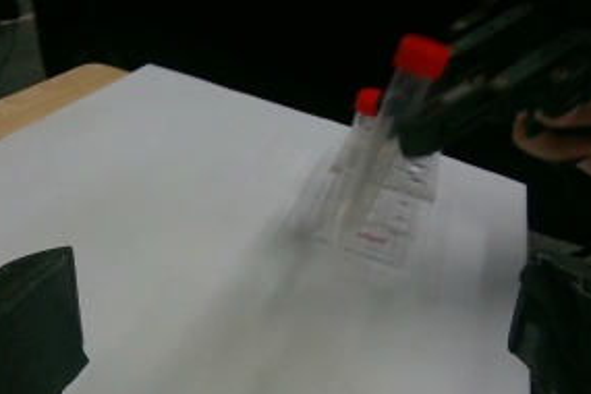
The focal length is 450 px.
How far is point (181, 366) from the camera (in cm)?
28.2
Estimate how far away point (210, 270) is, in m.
0.346
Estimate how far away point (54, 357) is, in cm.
7.9
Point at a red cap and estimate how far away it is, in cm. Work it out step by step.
Pixel: (421, 57)
Edges: (399, 49), (444, 64)
Span in pixels = √((444 - 399)² + (64 - 49)²) = 47 px
Real span ≈ 2.0 cm
Distance = focal length × real span / span in pixels = 450 × 2.0 / 47 = 19.1 cm
